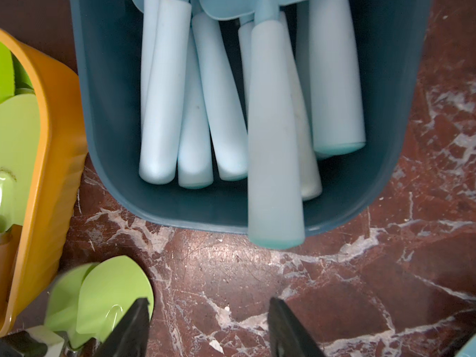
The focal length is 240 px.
Query: Hit the dark blue box at (103, 107) from its left side, as seen in the image: would it move toward the picture's middle?
Result: Yes.
Query: Would a gripper entering from the right border of the photo reach the dark blue box at (103, 107) sooner than one entering from the left border?
Result: No.
